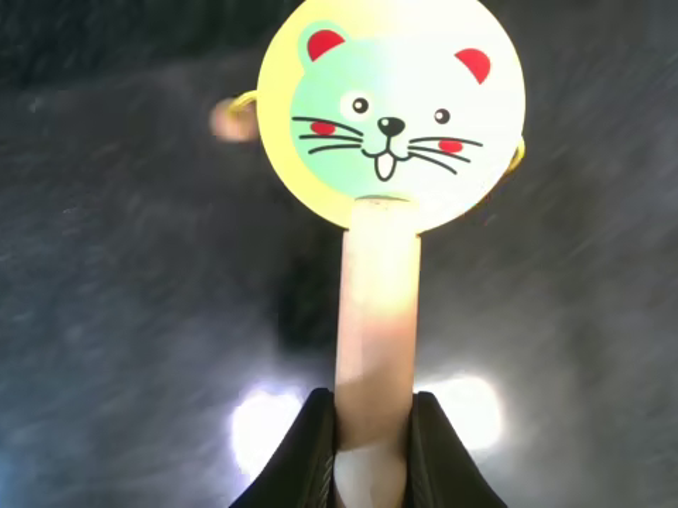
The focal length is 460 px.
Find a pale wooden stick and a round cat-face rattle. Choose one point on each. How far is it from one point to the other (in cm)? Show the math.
Pale wooden stick: at (377, 302), depth ≈ 8.5 cm
Round cat-face rattle: at (391, 113), depth ≈ 8.1 cm
Gap across the image ≈ 3.4 cm
Depth gap = 8.5 - 8.1 = 0.4 cm
Straight-line distance = √(gap across the image² + depth gap²) = √(3.4² + 0.4²) = 3.4 cm
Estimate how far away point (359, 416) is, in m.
0.08
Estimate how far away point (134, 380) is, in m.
0.18
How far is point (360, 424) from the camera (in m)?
0.08
